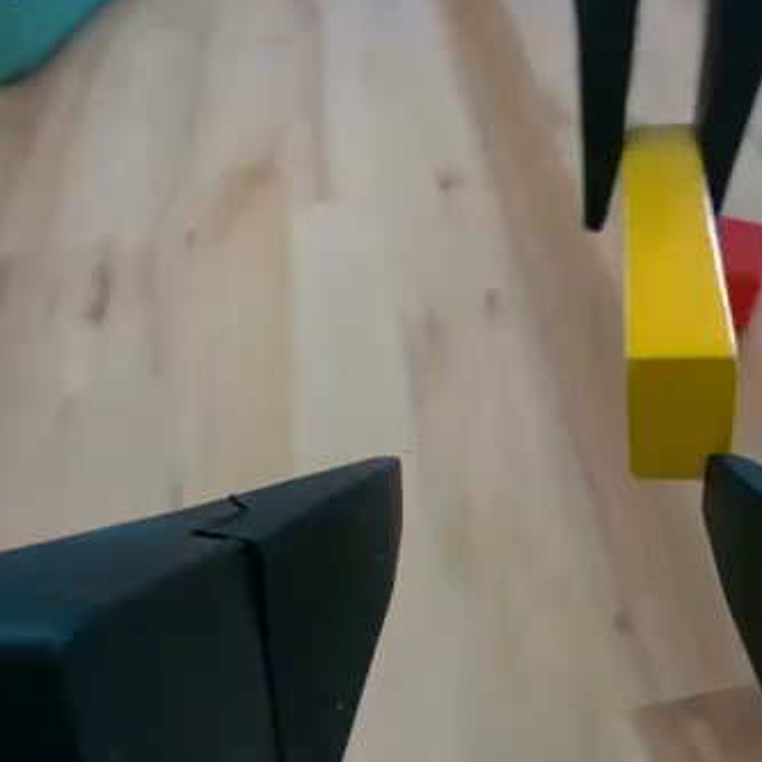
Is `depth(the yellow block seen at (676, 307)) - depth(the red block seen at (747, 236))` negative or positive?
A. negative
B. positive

A.

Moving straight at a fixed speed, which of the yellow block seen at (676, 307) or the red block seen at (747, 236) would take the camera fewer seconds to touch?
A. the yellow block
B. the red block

A.

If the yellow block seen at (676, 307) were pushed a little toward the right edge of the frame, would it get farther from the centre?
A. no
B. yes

B.

